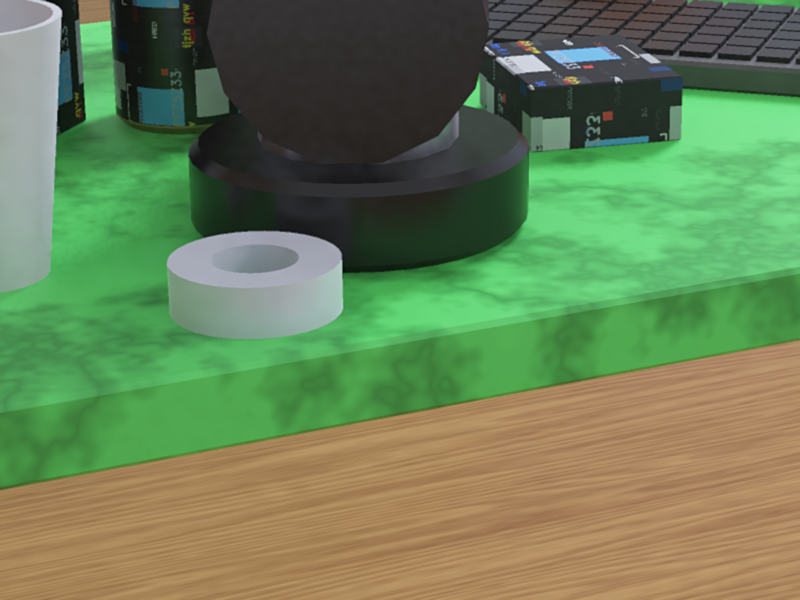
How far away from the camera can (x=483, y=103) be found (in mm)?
1080

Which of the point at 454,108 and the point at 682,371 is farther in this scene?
the point at 682,371

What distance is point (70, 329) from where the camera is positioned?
2.660 feet

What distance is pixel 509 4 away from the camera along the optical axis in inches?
47.86

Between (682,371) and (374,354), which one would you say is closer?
(374,354)

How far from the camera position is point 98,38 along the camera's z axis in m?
1.23

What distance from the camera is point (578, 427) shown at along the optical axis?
113.50 inches

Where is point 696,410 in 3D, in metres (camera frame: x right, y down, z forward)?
(0.379, 0.141, 2.929)

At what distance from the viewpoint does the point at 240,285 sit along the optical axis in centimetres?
79.5

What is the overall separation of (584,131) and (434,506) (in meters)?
1.69

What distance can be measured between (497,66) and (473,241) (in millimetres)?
197

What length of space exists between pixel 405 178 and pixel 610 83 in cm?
18.3

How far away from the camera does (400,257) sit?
2.818ft

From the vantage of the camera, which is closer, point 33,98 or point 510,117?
point 33,98

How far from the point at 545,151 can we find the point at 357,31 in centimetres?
19.3

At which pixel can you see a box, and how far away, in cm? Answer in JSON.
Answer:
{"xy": [582, 92], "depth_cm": 100.6}

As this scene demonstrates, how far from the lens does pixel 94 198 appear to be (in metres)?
0.96

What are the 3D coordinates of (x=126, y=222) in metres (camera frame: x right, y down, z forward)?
(-0.111, -0.031, 0.926)
